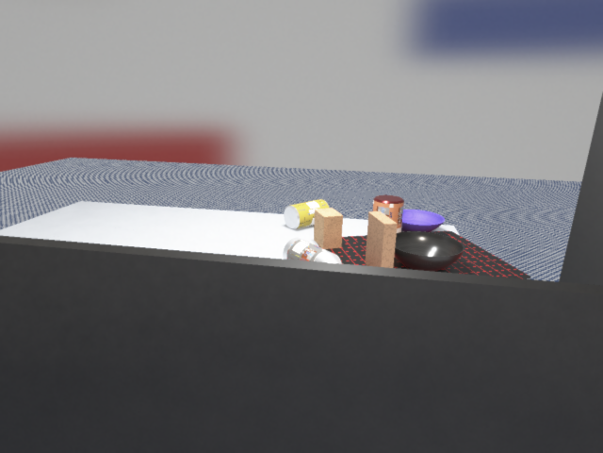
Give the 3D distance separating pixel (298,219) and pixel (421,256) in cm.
37.5
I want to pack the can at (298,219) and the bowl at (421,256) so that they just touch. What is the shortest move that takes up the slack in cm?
25.7
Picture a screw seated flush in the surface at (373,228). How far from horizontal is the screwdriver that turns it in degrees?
0
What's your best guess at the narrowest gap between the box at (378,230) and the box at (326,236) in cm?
10.5
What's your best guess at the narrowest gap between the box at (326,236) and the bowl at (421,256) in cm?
11.4
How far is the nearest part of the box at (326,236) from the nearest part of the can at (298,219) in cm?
7.2
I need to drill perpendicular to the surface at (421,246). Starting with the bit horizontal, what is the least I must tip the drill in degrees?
44
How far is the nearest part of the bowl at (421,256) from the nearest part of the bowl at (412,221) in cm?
8.1
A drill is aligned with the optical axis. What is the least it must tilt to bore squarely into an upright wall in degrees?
18
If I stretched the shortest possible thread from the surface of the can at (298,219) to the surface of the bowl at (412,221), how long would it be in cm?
16.0
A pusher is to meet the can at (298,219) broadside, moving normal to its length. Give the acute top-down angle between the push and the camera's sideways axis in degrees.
49
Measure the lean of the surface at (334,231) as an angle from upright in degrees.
0
